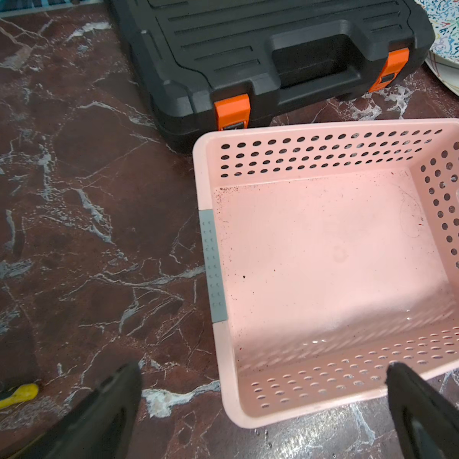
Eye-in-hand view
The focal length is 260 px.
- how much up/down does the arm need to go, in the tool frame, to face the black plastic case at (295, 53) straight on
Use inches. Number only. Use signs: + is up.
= 4.8
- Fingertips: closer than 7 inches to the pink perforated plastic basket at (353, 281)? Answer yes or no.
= no
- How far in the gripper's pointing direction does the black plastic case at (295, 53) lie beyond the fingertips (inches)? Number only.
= 11.2
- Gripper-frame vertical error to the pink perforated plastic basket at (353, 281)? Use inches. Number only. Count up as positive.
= -3.7
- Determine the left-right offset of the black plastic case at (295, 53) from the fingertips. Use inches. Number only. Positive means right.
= 1.5
